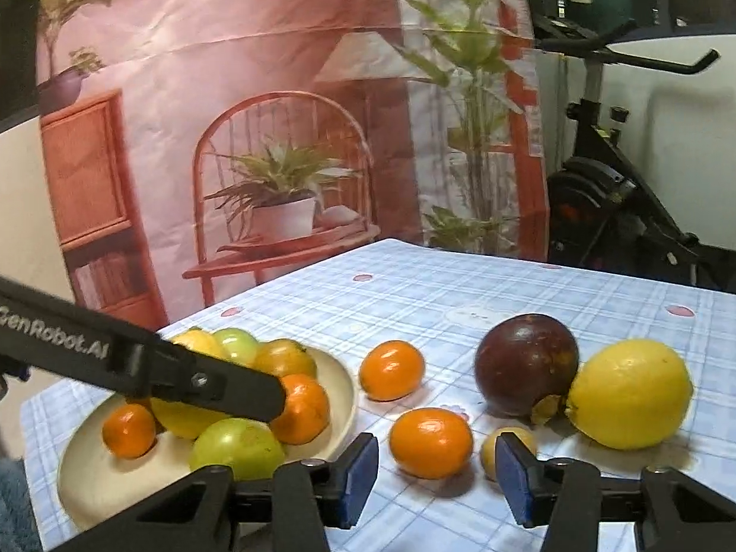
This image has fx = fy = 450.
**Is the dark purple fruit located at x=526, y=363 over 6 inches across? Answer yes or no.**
No.

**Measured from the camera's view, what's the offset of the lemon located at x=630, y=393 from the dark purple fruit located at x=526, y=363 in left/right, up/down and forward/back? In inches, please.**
1.7 inches right, 0.5 inches down and 1.3 inches back.

